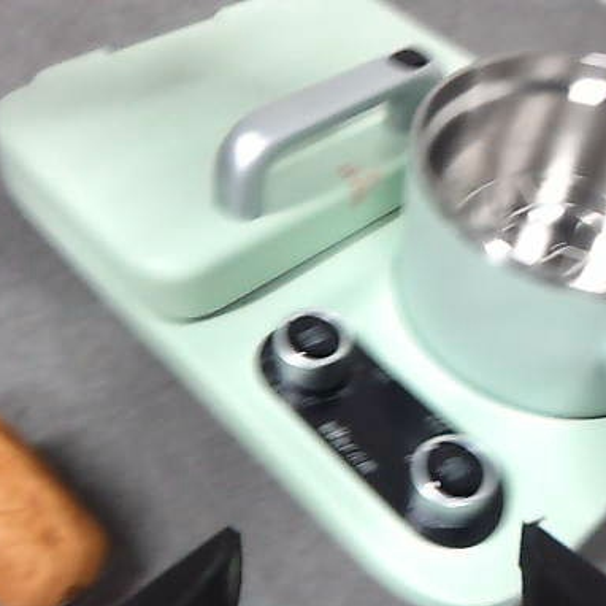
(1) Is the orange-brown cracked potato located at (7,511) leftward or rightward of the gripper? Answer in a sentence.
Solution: Measured against the claw, the orange-brown cracked potato located at (7,511) lies left.
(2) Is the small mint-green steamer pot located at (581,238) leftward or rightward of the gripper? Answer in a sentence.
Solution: Measured against the claw, the small mint-green steamer pot located at (581,238) lies right.
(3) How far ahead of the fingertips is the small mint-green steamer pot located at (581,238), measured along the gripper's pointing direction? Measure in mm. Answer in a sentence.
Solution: The approach depth from the fingertips to the small mint-green steamer pot located at (581,238) is about 259 mm.
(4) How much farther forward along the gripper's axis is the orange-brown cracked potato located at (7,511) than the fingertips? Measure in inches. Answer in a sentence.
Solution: The fingertips would come level with the orange-brown cracked potato located at (7,511) after a forward move of 5.6 in.
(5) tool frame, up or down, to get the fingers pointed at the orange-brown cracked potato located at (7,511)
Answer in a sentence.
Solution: To aim directly at the orange-brown cracked potato located at (7,511), the end effector must shift, in its own frame, down.
